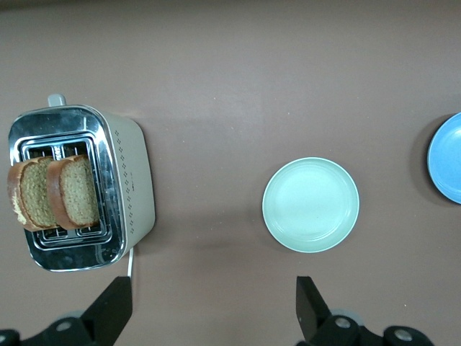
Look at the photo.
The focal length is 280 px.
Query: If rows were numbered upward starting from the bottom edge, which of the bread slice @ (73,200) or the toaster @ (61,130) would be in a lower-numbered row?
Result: The bread slice.
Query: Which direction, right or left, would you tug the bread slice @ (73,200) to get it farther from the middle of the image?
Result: Left.
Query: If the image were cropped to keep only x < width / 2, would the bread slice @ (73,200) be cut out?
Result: No.
